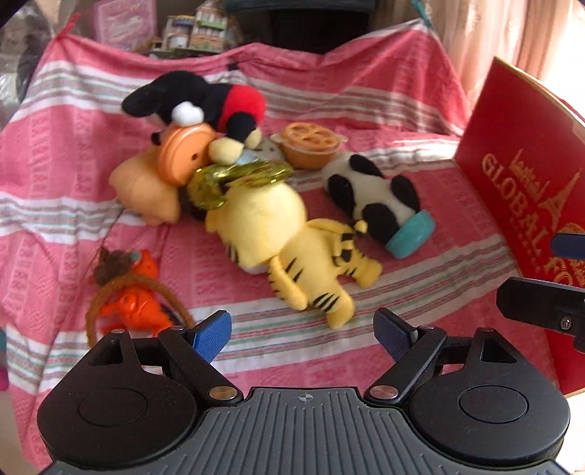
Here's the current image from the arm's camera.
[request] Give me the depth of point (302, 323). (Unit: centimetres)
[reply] Approximately 29.4 centimetres.
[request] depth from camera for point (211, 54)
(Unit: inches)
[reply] Approximately 19.7 inches.
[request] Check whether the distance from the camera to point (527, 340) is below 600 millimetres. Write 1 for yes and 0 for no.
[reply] 1
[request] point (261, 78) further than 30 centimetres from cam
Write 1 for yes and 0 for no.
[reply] 1
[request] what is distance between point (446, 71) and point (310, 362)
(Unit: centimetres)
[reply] Approximately 62.1 centimetres.
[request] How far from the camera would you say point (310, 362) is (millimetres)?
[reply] Approximately 268 millimetres.
